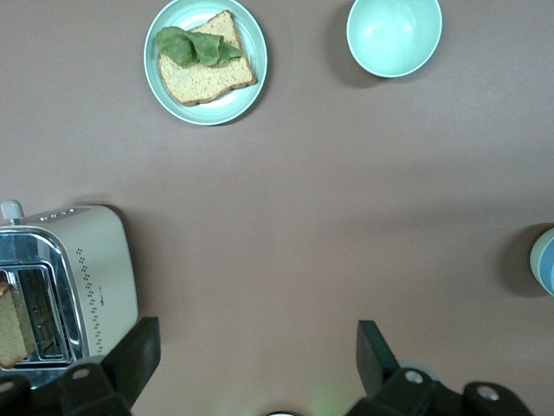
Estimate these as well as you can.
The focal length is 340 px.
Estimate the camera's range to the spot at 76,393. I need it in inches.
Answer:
3.8 in, roughly.
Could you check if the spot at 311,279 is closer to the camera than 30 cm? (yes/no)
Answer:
no
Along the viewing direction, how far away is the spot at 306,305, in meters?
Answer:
0.637 m or so.
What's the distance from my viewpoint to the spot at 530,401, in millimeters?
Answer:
Approximately 654 mm.
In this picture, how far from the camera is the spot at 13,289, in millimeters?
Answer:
Roughly 463 mm.
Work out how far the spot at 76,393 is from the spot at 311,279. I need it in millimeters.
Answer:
Around 547 mm, point to point.
